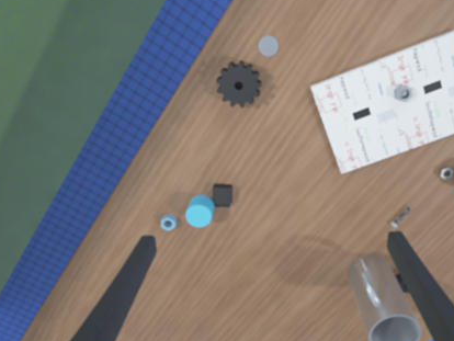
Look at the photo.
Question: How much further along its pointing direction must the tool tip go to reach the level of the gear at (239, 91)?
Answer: ~283 millimetres

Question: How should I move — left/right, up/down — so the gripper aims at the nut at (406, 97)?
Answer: Right 171 millimetres; up 1 millimetre

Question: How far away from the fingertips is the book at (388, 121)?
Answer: ~339 millimetres

